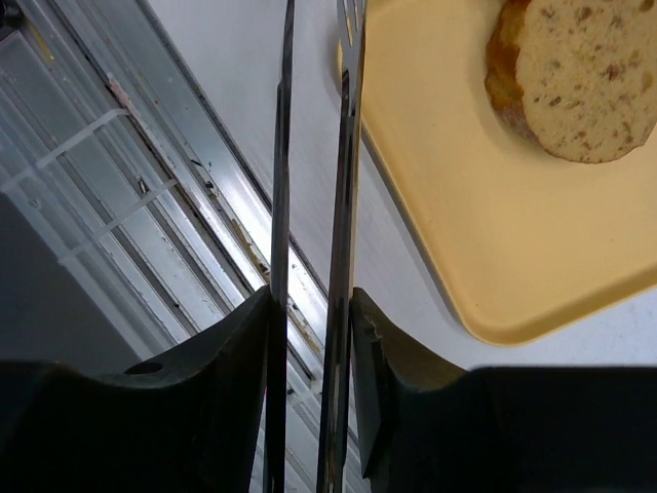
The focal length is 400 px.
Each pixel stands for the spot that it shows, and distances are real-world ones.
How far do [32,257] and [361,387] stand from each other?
0.260 m

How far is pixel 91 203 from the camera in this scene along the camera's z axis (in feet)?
0.815

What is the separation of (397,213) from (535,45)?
0.109 meters

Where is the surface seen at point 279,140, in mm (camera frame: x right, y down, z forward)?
(-28, -65, 233)

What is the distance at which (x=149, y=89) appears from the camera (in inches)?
9.15

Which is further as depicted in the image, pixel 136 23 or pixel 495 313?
pixel 495 313

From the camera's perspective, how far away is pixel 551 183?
0.235 metres

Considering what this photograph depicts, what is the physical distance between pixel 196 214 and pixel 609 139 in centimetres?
23.5

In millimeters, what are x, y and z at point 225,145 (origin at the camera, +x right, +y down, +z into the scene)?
(-62, -64, 241)

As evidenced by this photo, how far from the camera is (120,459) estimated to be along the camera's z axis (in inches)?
1.85

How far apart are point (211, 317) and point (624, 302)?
27.2 cm

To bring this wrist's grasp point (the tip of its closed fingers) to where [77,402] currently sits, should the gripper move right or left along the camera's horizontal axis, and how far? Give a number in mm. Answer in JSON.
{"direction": "left", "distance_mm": 18}

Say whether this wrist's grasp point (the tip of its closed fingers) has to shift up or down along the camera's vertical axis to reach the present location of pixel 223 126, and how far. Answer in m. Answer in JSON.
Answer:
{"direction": "up", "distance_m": 0.090}

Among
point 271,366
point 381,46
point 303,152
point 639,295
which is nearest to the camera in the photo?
point 271,366

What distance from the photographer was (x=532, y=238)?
0.245m

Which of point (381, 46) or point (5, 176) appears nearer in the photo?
point (381, 46)

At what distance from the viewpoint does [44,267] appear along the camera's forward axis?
0.853ft

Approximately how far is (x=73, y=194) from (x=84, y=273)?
52 mm

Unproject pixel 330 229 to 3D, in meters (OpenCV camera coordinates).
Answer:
(0.001, -0.014, 0.248)

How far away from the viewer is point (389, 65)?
0.216 metres

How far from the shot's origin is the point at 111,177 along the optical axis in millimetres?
244

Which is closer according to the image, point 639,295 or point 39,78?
point 39,78

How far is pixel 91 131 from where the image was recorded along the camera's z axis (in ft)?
0.777

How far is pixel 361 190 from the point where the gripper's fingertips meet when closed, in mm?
109

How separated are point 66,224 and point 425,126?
0.228 m

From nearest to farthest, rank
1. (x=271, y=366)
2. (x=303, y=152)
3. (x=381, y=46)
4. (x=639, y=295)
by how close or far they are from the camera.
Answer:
(x=271, y=366), (x=381, y=46), (x=303, y=152), (x=639, y=295)

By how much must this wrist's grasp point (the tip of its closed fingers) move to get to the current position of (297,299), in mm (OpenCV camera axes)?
(-15, 14, 117)
